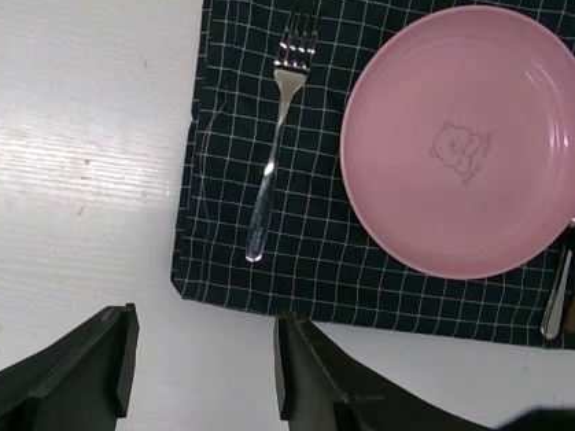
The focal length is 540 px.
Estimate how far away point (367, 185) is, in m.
0.41
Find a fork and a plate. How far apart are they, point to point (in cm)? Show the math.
Fork: at (292, 63), depth ≈ 39.7 cm
Plate: at (468, 140), depth ≈ 41.9 cm
Gap across the image ≈ 14.9 cm
Depth gap = 41.9 - 39.7 = 2.2 cm
Straight-line distance = sqrt(gap across the image^2 + depth gap^2) = sqrt(14.9^2 + 2.2^2) = 15.1 cm
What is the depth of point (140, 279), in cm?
42.2
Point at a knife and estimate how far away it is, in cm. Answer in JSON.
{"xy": [555, 310], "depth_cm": 43.9}
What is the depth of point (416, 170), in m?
0.42
